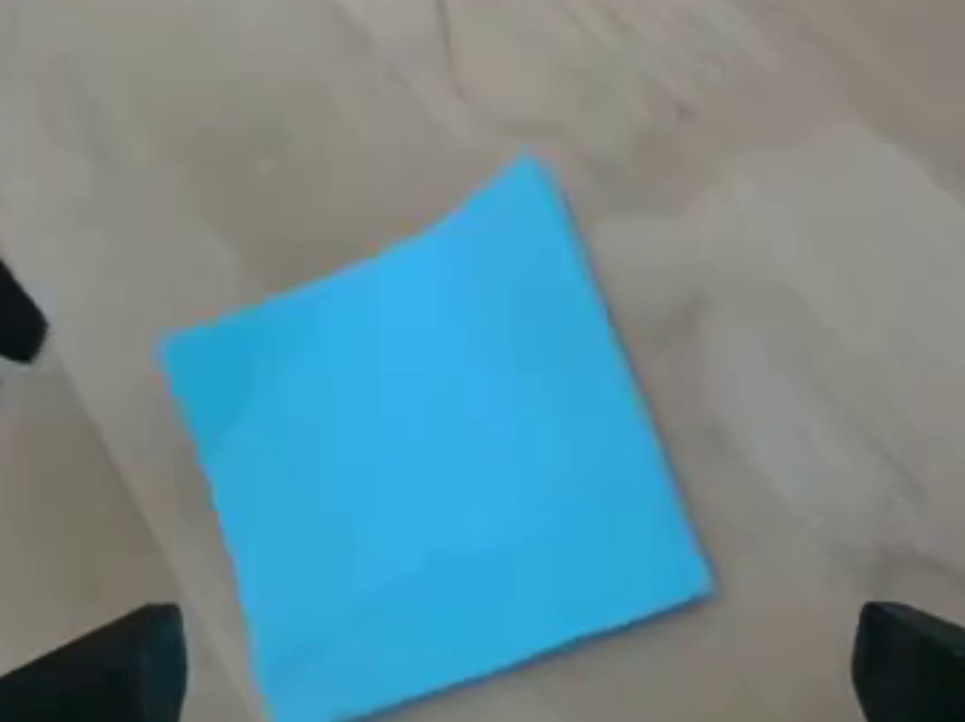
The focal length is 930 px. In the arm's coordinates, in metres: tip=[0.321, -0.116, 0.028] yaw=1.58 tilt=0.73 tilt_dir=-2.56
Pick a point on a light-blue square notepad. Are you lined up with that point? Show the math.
Light-blue square notepad: pixel (459, 531)
Spot straight below the gripper: (595, 651)
Error right in the picture ≈ -0.021 m
Error up in the picture ≈ 0.018 m
Picture right, in the arm's axes = (cos(yaw), sin(yaw)) = (cos(1.58), sin(1.58)) = (-0.009, 1.000)
Picture up, in the arm's axes = (-sin(yaw), cos(yaw)) = (-1.000, -0.009)
Move = error right × picture right + error up × picture up = -0.021 × (-0.009, 1.000) + 0.018 × (-1.000, -0.009) = (-0.018, -0.021) m
Goal = tip + move = (0.321, -0.116) + (-0.018, -0.021) = (0.303, -0.137) m
Distance to move = √((-0.018)² + (-0.021)²) = 0.028 m
Lined up (within 0.02 m)? 0.028 ≥ 0.02, so no
